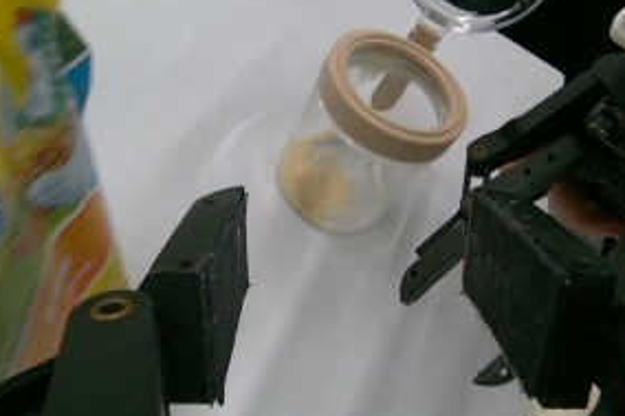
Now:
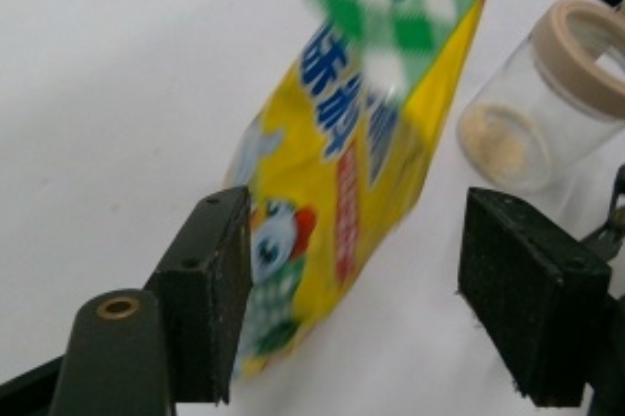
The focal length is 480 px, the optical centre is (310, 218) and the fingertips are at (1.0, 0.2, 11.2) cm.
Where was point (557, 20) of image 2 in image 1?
[337, 66]
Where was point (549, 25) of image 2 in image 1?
[329, 72]
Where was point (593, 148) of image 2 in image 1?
[411, 180]
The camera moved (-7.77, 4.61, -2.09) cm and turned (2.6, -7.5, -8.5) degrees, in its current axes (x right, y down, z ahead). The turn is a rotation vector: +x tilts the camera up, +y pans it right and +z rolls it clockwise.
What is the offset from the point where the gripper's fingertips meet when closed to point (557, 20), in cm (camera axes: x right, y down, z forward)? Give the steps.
Same point in image 1: (337, 66)
Lens distortion: small
Corrected for the turn = (337, 66) rotated by (-2.6, 7.5, 8.5) degrees = (421, 97)
Parallax in x = 421 - 557 = -136 px
Pixels from centre = 421 - 310 = 111 px
Depth = (focal length · move right - pixels from centre · move ahead) / parallax = (480 · (-7.77) - 111 · (-2.09)) / (-136) = (-3729.6 - (-231.99)) / (-136) = -3497.61 / (-136) = 25.7 cm
Right of the camera ≈ 13.4 cm
Down from the camera ≈ -10.7 cm
From the fingertips = (right, down, depth) - fingertips = (13.4, -10.7, 25.7) - (1.0, 0.2, 11.2) = (12.4, -10.9, 14.5) cm
Would closing now pinch that exact spot? no
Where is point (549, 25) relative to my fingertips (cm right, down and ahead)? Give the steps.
Same point in image 1: (329, 72)
Lens distortion: small
Corrected for the turn = (329, 72) rotated by (-2.6, 7.5, 8.5) degrees = (412, 102)
Parallax in x = 412 - 549 = -137 px
Pixels from centre = 412 - 310 = 102 px
Depth = (focal length · move right - pixels from centre · move ahead) / parallax = (480 · (-7.77) - 102 · (-2.09)) / (-137) = (-3729.6 - (-213.18)) / (-137) = -3516.42 / (-137) = 25.7 cm
Right of the camera ≈ 12.9 cm
Down from the camera ≈ -10.5 cm
From the fingertips = (right, down, depth) - fingertips = (12.9, -10.5, 25.7) - (1.0, 0.2, 11.2) = (11.9, -10.7, 14.5) cm
Would closing now pinch that exact spot? no
